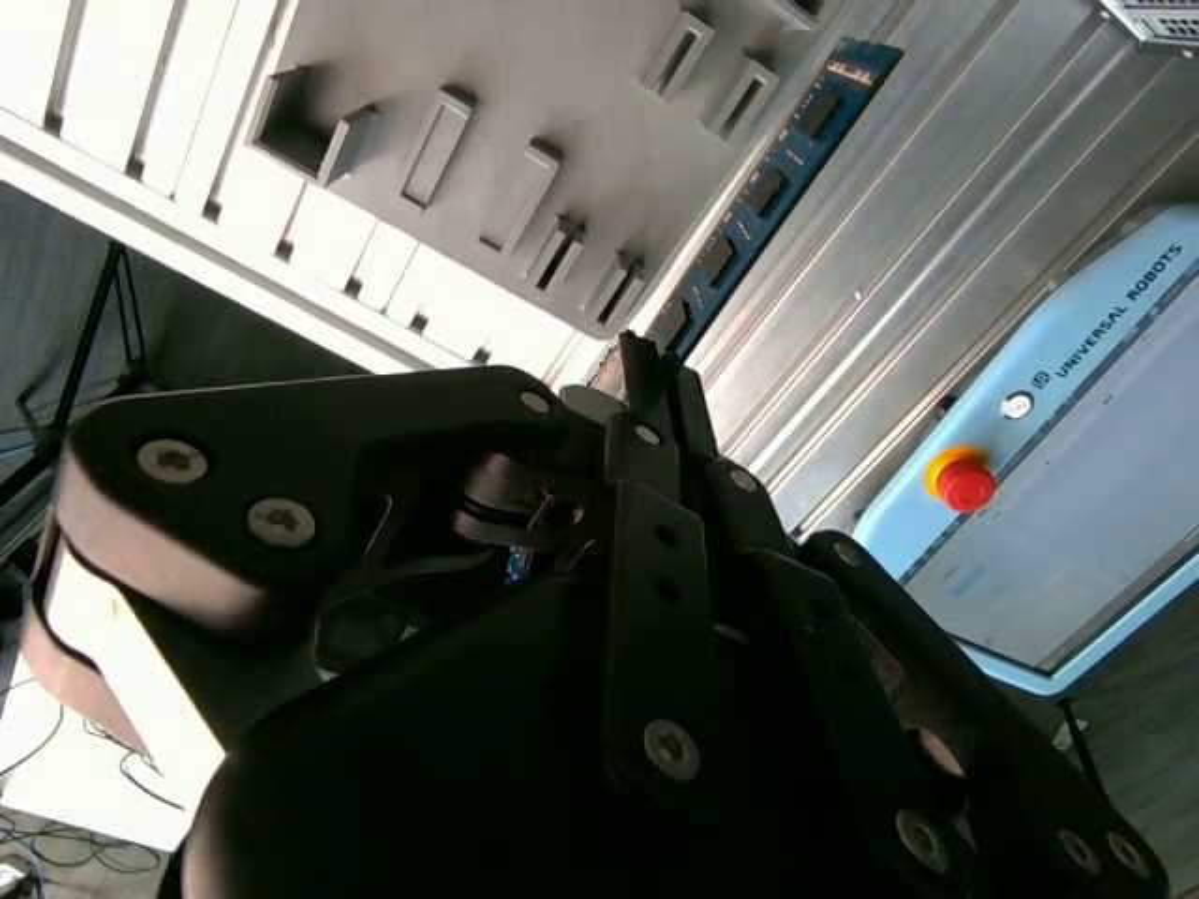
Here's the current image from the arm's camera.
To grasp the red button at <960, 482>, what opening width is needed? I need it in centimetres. 3.3 centimetres
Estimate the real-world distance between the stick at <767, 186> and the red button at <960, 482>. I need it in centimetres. 30.1 centimetres
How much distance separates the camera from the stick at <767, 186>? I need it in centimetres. 16.0 centimetres
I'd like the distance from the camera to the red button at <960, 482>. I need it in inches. 15.8 inches
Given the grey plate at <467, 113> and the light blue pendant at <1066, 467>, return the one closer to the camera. The grey plate
